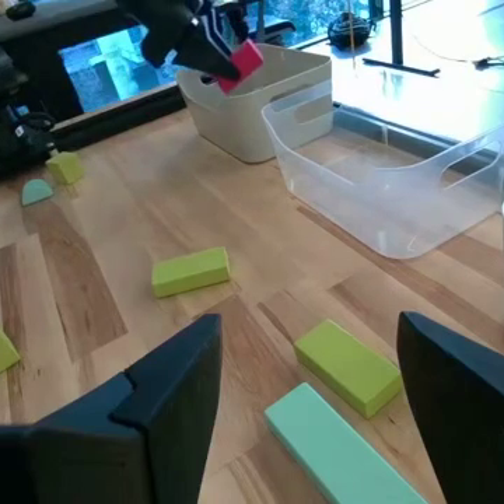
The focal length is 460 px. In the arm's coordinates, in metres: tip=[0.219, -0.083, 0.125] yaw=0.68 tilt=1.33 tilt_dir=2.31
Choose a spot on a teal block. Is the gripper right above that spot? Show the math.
Teal block: at (357, 480)
Spot straight below the gripper: below the picture
Offset right in the picture ≈ 0.003 m
Offset up in the picture ≈ 0.030 m
Picture right, in the arm's axes = (cos(yaw), sin(yaw)) = (cos(0.68), sin(0.68)) = (0.778, 0.629)
Picture up, in the arm's axes = (-sin(yaw), cos(yaw)) = (-0.629, 0.778)
Move = offset right × picture right + offset up × picture up = 0.003 × (0.778, 0.629) + 0.030 × (-0.629, 0.778) = (-0.017, 0.025) m
Target = tip + move = (0.219, -0.083) + (-0.017, 0.025) = (0.202, -0.058) m
Distance to move = √((-0.017)² + 0.025²) = 0.030 m
Lined up (within 0.02 m)? 0.030 ≥ 0.02, so no
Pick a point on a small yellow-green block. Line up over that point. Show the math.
Small yellow-green block: at (184, 273)
Spot straight below the gripper: below the picture
Offset right in the picture ≈ -0.107 m
Offset up in the picture ≈ 0.205 m
Picture right, in the arm's axes = (cos(yaw), sin(yaw)) = (cos(0.68), sin(0.68)) = (0.778, 0.629)
Picture up, in the arm's axes = (-sin(yaw), cos(yaw)) = (-0.629, 0.778)
Move = offset right × picture right + offset up × picture up = -0.107 × (0.778, 0.629) + 0.205 × (-0.629, 0.778) = (-0.212, 0.092) m
Target = tip + move = (0.219, -0.083) + (-0.212, 0.092) = (0.007, 0.009) m
Distance to move = √((-0.212)² + 0.092²) = 0.231 m
Already lined up (within 0.02 m)? 0.231 ≥ 0.02, so no
